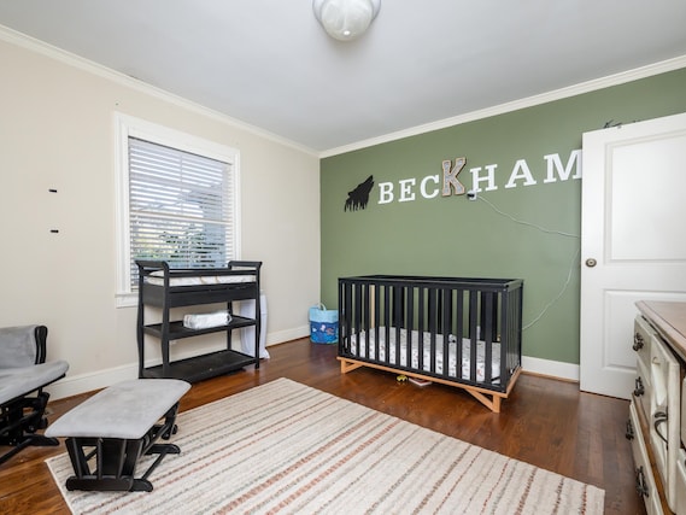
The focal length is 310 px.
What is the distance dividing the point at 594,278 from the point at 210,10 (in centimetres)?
301

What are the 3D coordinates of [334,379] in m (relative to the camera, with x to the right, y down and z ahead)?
(-0.08, 0.99, 2.50)

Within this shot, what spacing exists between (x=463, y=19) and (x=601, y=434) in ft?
7.94

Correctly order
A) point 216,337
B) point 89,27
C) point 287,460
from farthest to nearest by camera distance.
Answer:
point 216,337 > point 89,27 > point 287,460

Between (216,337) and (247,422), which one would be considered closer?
(247,422)

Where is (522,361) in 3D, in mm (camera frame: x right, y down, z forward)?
(1517, 881, 2720)

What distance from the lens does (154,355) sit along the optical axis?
8.15 ft

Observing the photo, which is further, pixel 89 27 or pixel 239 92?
pixel 239 92

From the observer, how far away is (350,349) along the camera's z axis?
261 centimetres

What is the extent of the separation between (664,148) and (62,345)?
13.8 feet

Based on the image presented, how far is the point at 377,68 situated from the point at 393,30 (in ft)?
1.21

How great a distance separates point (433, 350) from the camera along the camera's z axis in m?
2.18

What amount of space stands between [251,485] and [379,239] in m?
2.67

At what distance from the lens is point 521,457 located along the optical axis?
1548 mm

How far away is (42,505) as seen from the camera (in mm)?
1149

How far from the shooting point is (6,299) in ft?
5.89

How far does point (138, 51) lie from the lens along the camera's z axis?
198cm

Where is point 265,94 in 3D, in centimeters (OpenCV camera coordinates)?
(-66, -137, 255)

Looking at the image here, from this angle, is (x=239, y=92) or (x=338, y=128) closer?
(x=239, y=92)

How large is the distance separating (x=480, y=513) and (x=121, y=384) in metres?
1.72

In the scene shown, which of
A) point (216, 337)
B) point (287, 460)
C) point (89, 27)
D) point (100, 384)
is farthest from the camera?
point (216, 337)

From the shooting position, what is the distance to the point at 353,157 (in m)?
3.74

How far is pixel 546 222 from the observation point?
104 inches
